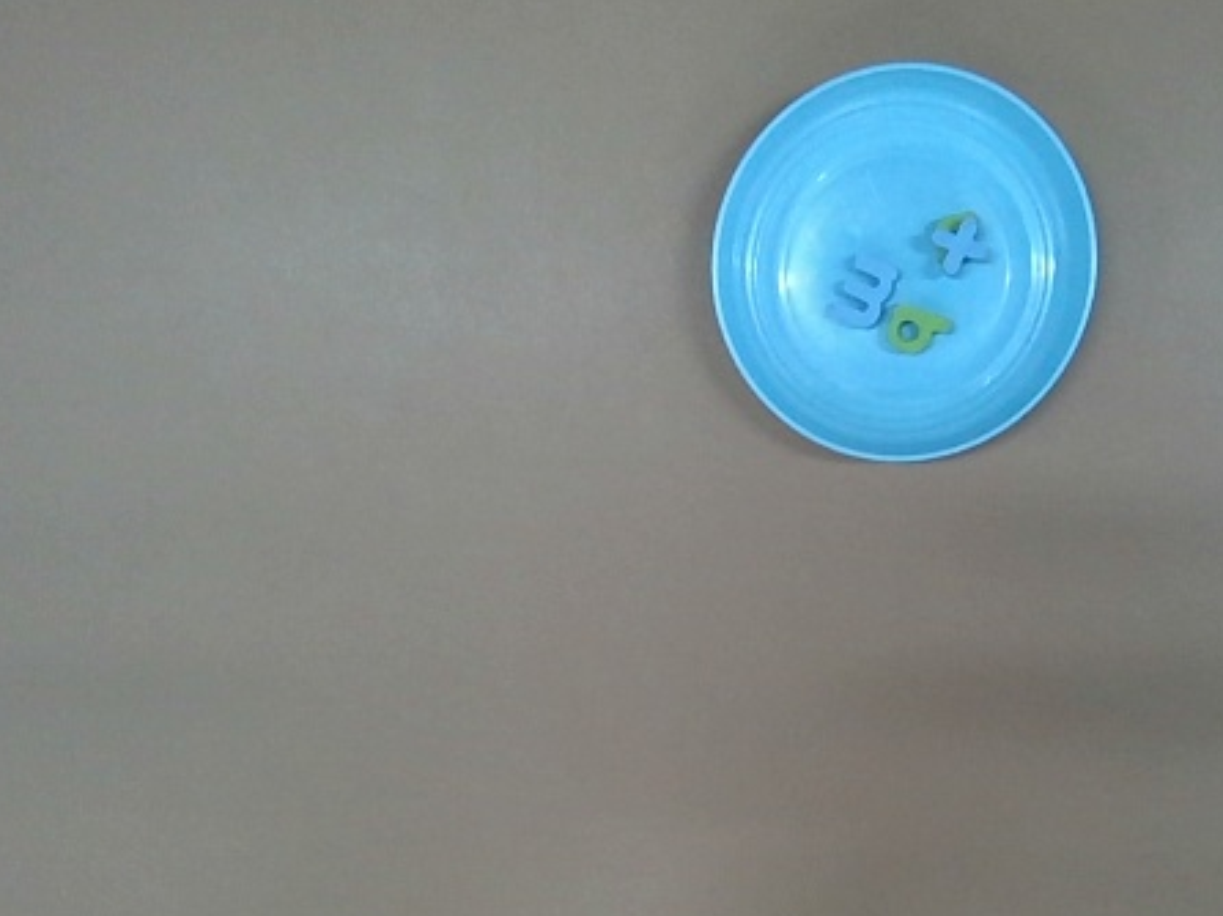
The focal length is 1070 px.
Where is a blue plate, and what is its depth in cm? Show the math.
Location: (895, 344)
Edges: (904, 64), (904, 459)
Size in the image = 459 - 64 = 395 px
Actual size ≈ 19.8 cm
Distance from the camera = focal length · actual size / size in the image = 1070 · 19.8 / 395 = 53.6 cm
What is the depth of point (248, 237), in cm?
58.1
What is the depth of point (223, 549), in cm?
61.9
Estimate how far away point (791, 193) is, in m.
0.560
